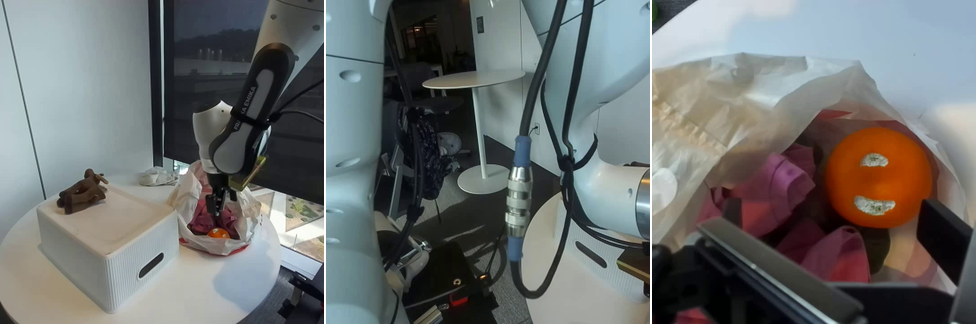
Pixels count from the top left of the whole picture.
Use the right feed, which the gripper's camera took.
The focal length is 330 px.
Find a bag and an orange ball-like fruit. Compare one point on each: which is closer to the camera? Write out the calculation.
Bag: pixel (659, 134), depth ≈ 18.4 cm
Orange ball-like fruit: pixel (878, 178), depth ≈ 22.4 cm
Compare the depths: 18.4 < 22.4
Answer: bag
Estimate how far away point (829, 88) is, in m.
0.195
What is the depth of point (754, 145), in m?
0.193
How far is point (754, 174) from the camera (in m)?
0.206
